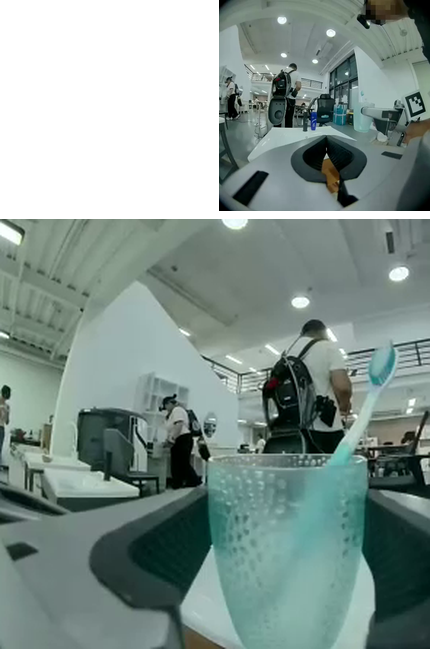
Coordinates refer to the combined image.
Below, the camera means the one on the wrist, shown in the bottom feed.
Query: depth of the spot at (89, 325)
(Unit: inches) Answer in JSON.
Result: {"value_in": 110.2}
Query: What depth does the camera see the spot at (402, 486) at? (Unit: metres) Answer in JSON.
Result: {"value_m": 1.167}
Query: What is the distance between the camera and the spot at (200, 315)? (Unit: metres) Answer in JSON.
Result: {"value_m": 7.335}
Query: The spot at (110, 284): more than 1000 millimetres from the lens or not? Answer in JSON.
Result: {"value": true}
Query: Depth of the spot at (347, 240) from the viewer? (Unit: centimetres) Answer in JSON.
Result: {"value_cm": 309.4}
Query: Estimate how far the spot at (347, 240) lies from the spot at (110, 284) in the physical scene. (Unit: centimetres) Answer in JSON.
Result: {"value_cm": 498.1}
